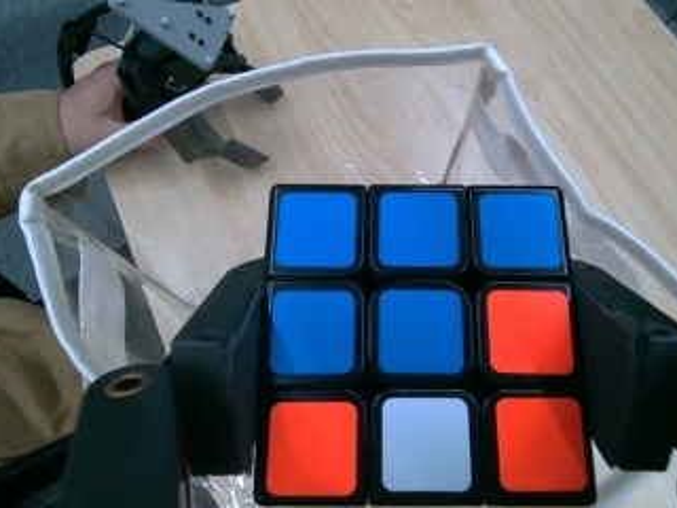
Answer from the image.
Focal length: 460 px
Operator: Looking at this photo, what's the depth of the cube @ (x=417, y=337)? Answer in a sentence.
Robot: The z-distance from the camera to the cube @ (x=417, y=337) is 3 inches.
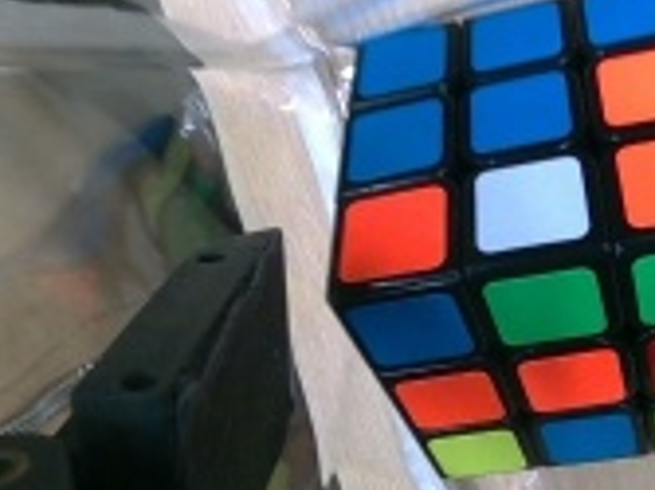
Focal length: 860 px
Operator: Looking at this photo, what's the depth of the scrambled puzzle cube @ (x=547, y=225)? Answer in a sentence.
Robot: The z-distance from the camera to the scrambled puzzle cube @ (x=547, y=225) is 4 inches.
